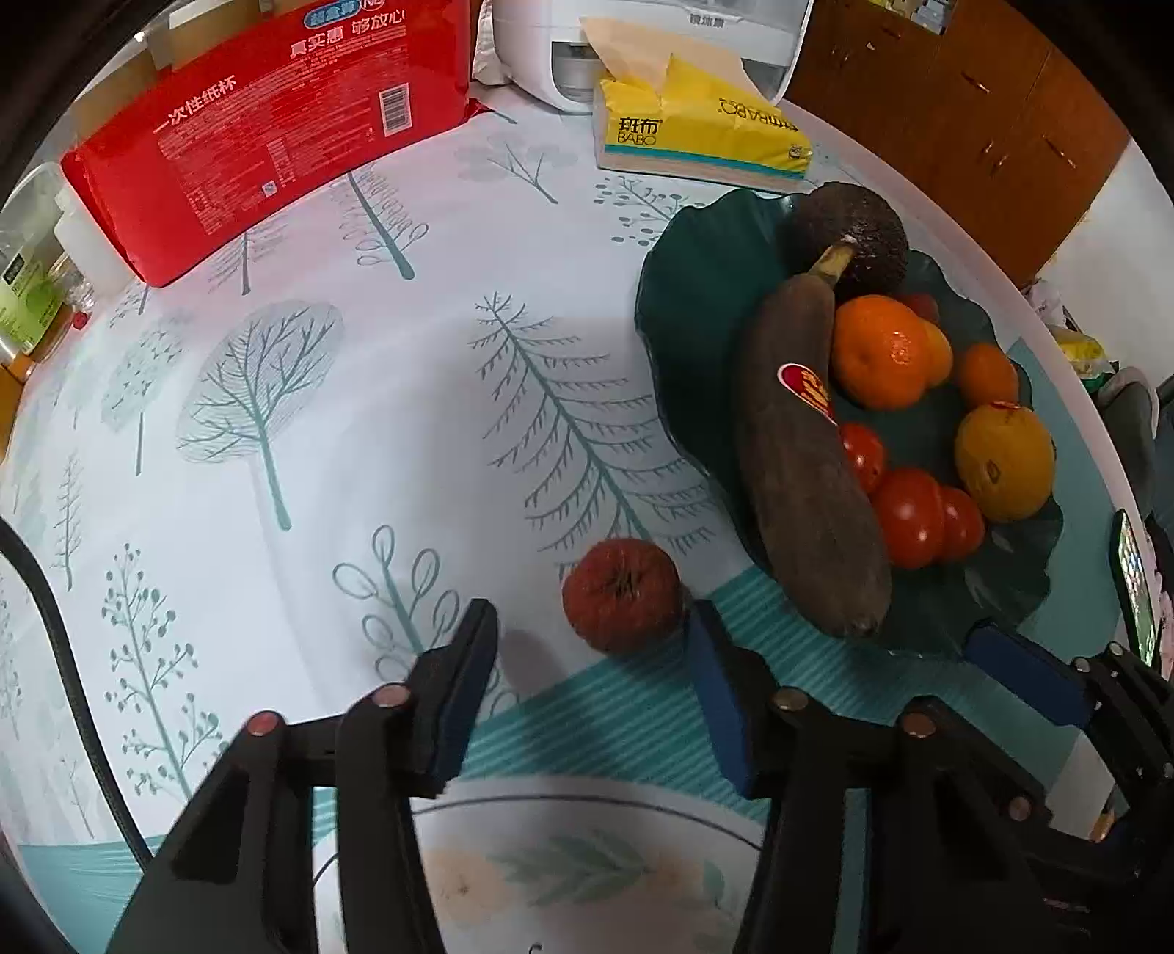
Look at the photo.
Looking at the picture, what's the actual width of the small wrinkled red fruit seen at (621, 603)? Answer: 0.031 m
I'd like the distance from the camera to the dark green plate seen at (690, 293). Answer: 0.160 m
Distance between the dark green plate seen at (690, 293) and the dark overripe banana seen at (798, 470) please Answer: 0.093 m
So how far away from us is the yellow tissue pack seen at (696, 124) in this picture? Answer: 0.189 m
